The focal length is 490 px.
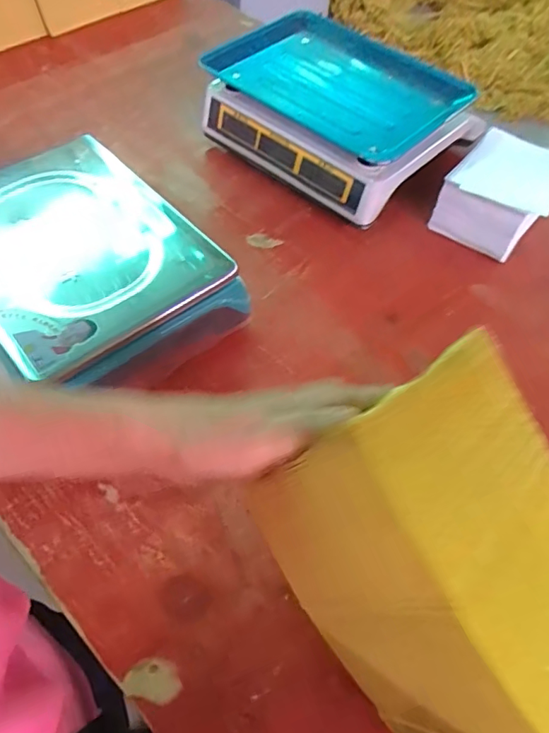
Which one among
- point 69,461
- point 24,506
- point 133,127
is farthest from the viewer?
point 133,127

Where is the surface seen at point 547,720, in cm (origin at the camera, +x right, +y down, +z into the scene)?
(12.7, 16.6, 22.3)

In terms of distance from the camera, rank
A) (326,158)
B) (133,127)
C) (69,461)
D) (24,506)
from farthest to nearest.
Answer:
(133,127) → (326,158) → (24,506) → (69,461)

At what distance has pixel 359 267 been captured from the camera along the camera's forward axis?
0.66m

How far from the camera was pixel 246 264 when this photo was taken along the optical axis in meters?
0.64

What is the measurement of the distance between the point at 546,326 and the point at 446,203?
0.21 meters

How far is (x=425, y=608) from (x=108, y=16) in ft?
3.96

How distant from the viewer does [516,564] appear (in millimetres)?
244

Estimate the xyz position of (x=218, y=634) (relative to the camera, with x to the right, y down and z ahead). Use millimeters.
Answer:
(-47, 225, 399)

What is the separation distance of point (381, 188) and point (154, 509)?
48.2cm

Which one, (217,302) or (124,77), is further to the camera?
(124,77)

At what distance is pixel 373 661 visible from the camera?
1.012 ft

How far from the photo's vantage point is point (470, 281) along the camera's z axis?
2.140 feet

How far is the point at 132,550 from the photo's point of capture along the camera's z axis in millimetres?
433

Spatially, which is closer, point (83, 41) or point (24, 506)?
point (24, 506)

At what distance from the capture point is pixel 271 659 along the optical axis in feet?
1.28

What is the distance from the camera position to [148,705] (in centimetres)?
36.6

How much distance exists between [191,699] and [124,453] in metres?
0.22

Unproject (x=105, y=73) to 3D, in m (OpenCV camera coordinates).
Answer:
(-0.300, -0.516, 0.896)

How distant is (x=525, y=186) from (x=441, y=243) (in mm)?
122

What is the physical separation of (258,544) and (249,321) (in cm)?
25.4

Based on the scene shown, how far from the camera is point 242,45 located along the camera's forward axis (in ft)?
2.49

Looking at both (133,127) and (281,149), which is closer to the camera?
(281,149)
